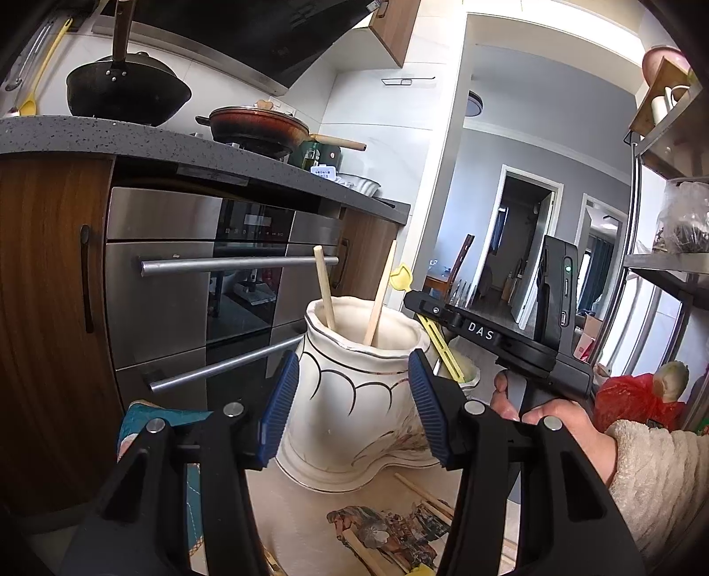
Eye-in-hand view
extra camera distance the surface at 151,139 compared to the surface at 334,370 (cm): 8.7
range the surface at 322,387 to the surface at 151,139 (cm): 36.3
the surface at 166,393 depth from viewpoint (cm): 39.9
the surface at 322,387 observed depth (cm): 15.6
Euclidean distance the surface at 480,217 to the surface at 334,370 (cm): 372.0
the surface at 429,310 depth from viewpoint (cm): 23.9
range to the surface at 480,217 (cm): 327.8
